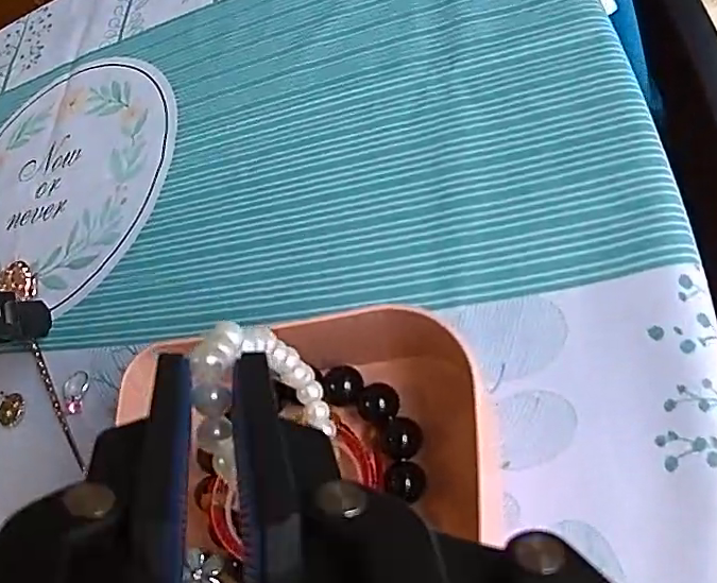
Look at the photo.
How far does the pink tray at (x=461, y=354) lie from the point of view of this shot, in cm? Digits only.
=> 19.4
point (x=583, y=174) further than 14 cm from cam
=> Yes.
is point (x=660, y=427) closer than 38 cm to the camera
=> Yes.
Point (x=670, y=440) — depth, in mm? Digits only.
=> 196
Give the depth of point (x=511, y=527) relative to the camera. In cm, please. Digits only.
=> 20.4
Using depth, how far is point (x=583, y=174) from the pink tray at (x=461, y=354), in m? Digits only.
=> 0.100
